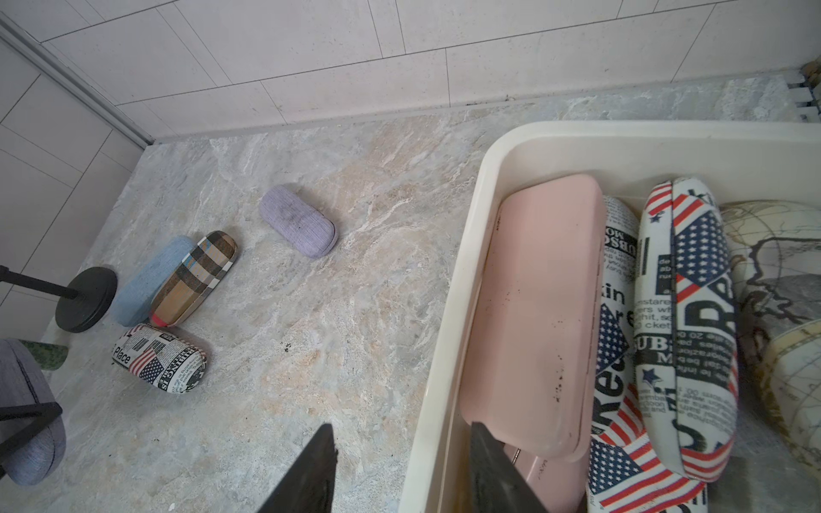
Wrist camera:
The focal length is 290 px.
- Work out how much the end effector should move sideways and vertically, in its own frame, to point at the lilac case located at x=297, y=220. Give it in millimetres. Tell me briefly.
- The gripper should go 152 mm left and 40 mm down.
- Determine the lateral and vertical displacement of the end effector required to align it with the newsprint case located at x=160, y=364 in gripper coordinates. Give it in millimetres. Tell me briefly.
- Move the gripper 329 mm left and 194 mm down.
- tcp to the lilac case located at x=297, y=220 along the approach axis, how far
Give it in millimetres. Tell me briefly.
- Around 352 mm to go.
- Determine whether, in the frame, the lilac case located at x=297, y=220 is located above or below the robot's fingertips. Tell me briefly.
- The lilac case located at x=297, y=220 appears above the robot's fingertips in the frame.
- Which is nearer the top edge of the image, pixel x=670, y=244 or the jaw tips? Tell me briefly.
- Pixel x=670, y=244 is nearer the top of the image than the jaw tips.
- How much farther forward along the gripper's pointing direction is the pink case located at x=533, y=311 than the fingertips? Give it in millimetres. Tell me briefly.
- 83 mm from the fingertips.
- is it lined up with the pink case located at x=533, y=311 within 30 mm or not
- no
